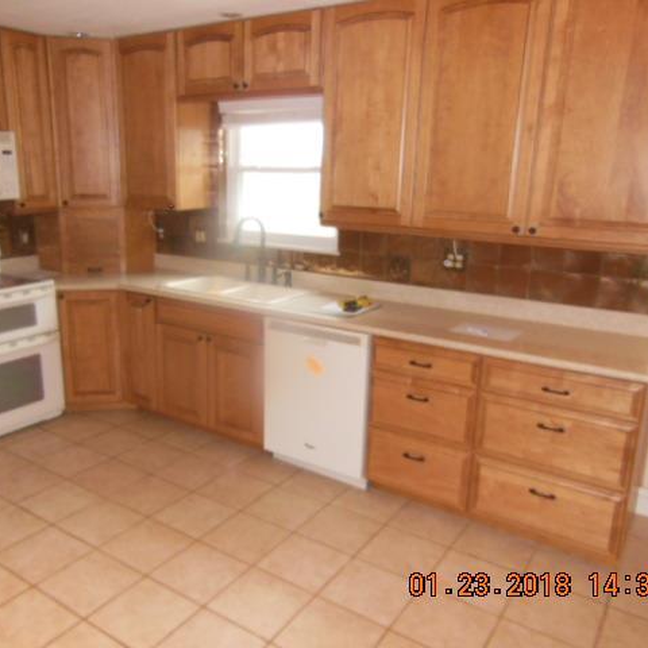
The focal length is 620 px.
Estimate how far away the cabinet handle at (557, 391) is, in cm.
251.7
